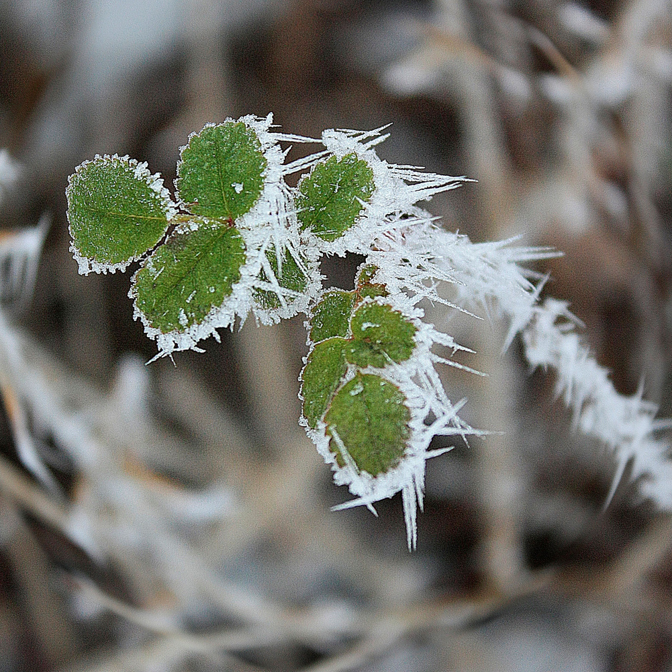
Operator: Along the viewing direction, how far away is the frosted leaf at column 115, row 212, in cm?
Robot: Approximately 14.2 centimetres
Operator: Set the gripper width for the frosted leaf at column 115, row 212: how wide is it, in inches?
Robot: Approximately 0.6 inches
